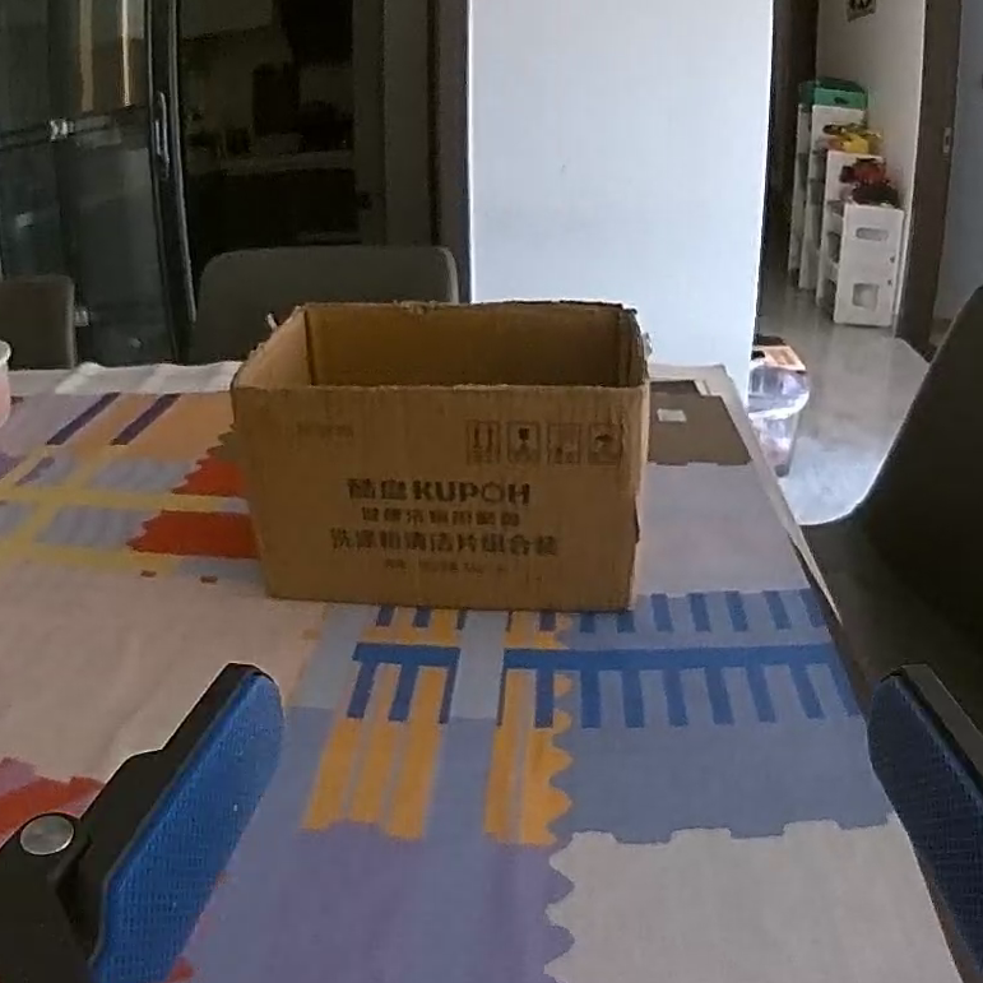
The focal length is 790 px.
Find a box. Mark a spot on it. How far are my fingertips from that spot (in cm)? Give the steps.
Where the fingertips would meet: pixel (583, 661), depth ≈ 12.9 cm
Box: pixel (434, 455), depth ≈ 41.9 cm
Ahead = object depth - fingertip depth = 41.9 - 12.9 = 29.0 cm
Right of the fingertips ≈ -7.8 cm
Down from the fingertips ≈ -3.1 cm
Distance = √(ahead² + right² + down²) = √(29.0² + (-7.8)² + (-3.1)²) = 30.2 cm
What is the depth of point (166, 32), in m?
1.465
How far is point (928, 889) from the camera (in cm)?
28.1
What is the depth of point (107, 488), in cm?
59.5
